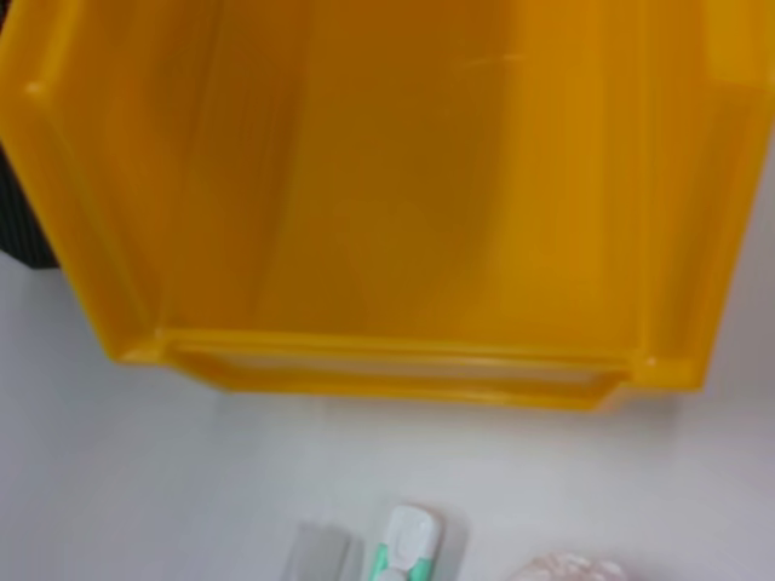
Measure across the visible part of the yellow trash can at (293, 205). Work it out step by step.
Real span ≈ 14.1 cm
Edges: (32, 205), (751, 205)
Span in the image = 751 - 32 = 719 px
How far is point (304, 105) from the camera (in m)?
0.266
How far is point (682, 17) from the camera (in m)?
0.146
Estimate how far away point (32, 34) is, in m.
0.144
